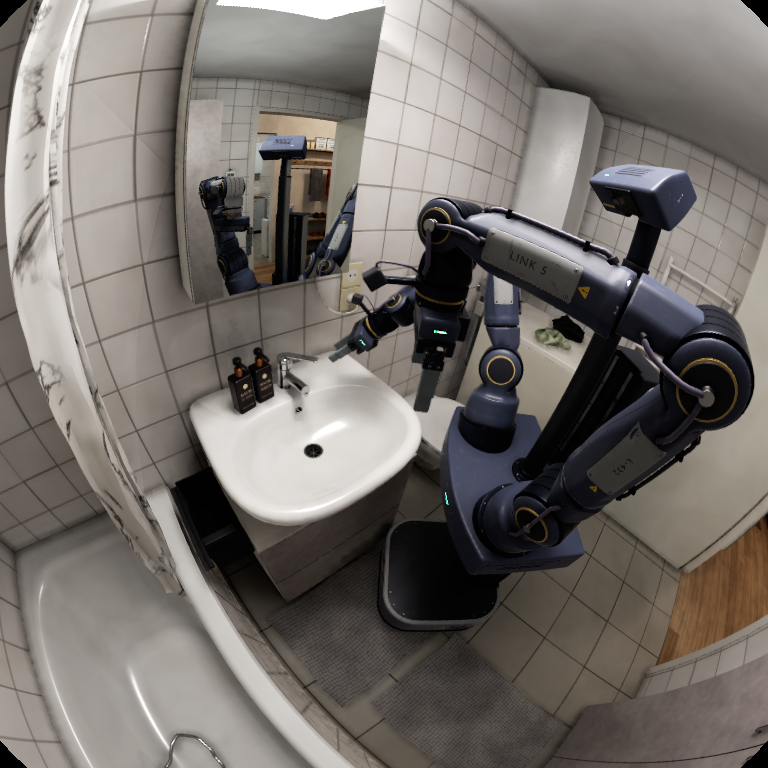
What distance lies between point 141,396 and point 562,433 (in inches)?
41.28

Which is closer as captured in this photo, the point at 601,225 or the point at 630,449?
the point at 630,449

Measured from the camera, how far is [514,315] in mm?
697

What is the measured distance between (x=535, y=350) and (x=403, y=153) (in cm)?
108.5

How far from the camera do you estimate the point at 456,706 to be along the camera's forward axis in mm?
774

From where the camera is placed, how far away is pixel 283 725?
1.314 feet

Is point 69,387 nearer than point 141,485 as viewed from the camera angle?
Yes

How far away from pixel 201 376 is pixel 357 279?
588mm

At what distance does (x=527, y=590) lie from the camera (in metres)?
1.233

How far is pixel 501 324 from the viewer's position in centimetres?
69.8

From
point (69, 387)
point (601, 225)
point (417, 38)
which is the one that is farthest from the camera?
point (601, 225)

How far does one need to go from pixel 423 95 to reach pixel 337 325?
878 millimetres

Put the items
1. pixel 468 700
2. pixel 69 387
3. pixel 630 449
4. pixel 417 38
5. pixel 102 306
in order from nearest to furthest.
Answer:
1. pixel 630 449
2. pixel 69 387
3. pixel 102 306
4. pixel 417 38
5. pixel 468 700

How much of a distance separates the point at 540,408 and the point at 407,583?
1.080 metres

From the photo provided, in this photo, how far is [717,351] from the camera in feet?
0.461

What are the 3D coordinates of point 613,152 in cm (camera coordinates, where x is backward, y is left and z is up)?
(-115.3, -135.6, 136.8)

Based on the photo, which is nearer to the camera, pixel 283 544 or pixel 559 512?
pixel 559 512

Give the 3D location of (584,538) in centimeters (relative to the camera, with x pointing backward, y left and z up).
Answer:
(-147.6, -120.6, -92.9)

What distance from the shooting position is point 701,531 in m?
1.068

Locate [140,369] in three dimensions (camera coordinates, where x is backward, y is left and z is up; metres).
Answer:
(-0.657, 0.639, 0.038)

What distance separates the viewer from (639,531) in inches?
56.29

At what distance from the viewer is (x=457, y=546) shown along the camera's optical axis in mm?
600

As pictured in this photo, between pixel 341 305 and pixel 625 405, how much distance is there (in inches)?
34.54
